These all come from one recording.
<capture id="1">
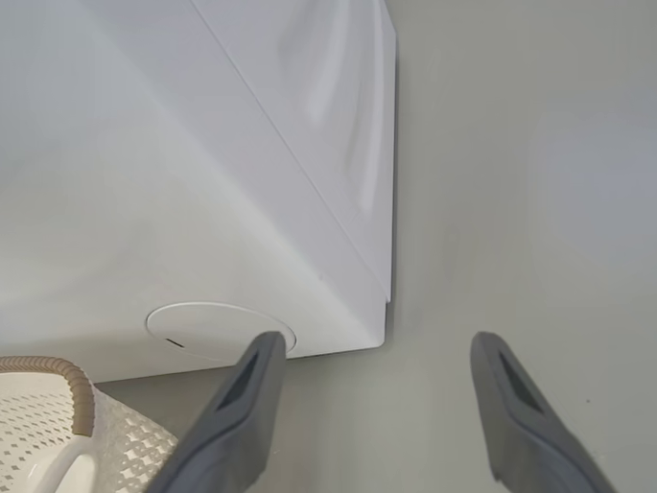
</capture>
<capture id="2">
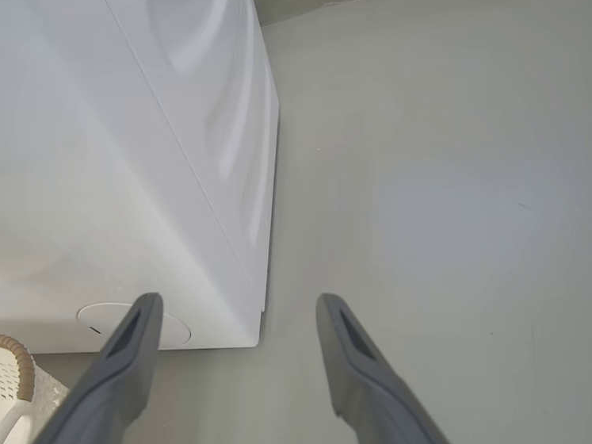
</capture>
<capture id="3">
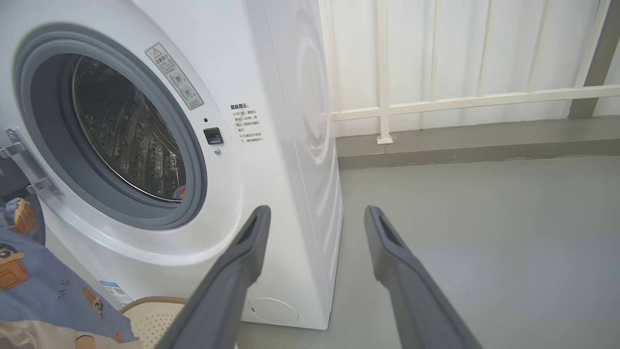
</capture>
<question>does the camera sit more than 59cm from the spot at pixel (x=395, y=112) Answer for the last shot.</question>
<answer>Yes</answer>
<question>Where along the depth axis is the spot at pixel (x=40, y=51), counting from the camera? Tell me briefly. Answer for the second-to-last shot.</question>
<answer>It's roughly 14.0cm from the lens.</answer>
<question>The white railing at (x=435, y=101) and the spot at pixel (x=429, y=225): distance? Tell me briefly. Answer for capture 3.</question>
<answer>Roughly 55.8cm.</answer>
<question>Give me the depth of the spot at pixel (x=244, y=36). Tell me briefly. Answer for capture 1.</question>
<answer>Somewhere near 23.6cm.</answer>
